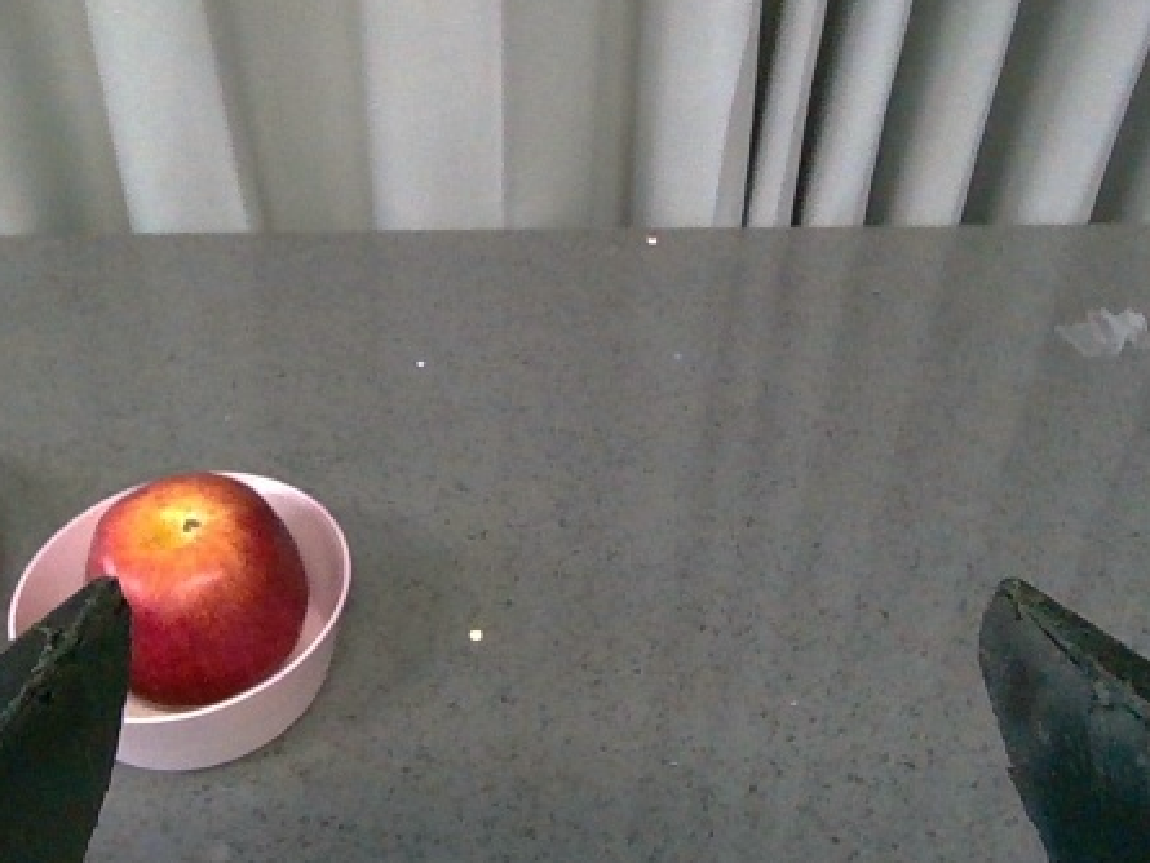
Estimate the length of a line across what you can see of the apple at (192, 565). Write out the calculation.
True size ≈ 8.1 cm
Edge pixels: (158, 481), (245, 691)
Size in the image = √((245 - 158)² + (691 - 481)²) = 227 px
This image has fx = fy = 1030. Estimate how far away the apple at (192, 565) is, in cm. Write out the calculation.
Depth = focal length · true size / size in the image = 1030 · 8.1 / 227 = 36.8 cm
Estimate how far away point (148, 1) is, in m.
0.64
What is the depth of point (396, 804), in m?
0.34
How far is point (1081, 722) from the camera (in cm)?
8.5
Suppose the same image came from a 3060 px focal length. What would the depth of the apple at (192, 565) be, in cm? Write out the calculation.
Depth = focal length · true size / size in the image = 3060 · 8.1 / 227 = 109.2 cm
